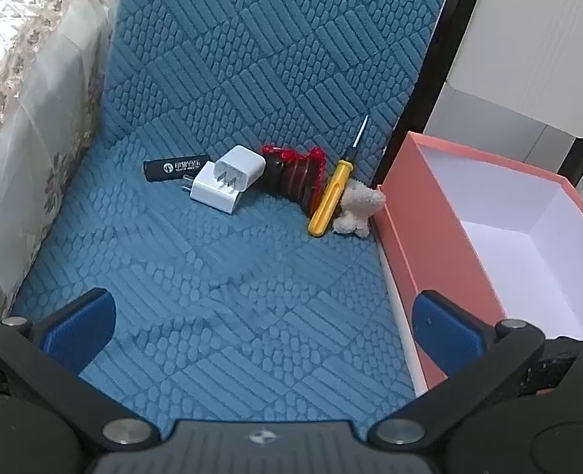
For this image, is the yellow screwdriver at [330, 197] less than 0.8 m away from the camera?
Yep
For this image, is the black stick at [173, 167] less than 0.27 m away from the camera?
Nope
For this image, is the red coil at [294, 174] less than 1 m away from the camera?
Yep
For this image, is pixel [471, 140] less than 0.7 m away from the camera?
Nope
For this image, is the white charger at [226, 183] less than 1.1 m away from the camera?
Yep
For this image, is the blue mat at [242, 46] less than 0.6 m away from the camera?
Yep
